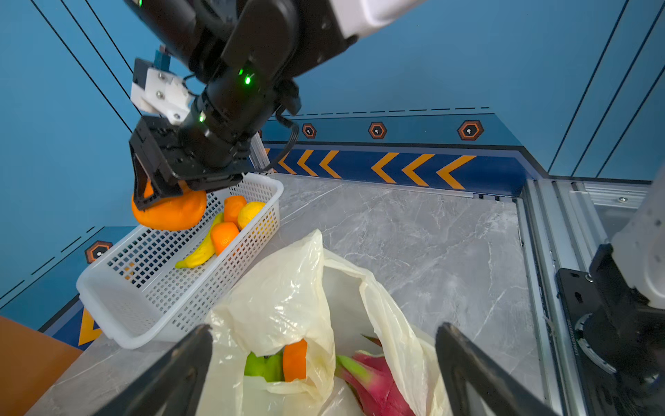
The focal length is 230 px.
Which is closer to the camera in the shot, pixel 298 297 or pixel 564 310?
pixel 298 297

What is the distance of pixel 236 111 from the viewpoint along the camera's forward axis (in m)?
0.196

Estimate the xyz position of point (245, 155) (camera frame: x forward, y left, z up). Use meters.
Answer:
(0.252, 0.086, 0.049)

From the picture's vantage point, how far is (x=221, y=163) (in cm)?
23.8

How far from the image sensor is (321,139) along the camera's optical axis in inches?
26.14

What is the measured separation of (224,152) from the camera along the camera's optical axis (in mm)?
227

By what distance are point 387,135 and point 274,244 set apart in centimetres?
36.5

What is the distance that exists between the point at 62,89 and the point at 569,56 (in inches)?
32.58

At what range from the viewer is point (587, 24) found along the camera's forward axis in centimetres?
33.3

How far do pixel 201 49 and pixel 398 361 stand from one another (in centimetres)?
29.1

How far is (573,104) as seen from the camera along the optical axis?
395mm

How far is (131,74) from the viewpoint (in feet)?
1.559

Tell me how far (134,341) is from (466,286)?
0.491 metres

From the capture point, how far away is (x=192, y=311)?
1.216 ft

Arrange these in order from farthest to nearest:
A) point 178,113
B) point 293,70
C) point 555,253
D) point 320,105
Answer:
point 320,105
point 555,253
point 178,113
point 293,70

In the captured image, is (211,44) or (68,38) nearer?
(211,44)

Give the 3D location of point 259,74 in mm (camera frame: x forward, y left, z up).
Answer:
(165, 46, 85)

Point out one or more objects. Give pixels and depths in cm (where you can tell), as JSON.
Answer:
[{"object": "green fruit", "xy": [262, 366]}, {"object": "pink dragon fruit", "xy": [378, 378], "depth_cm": 24.4}]
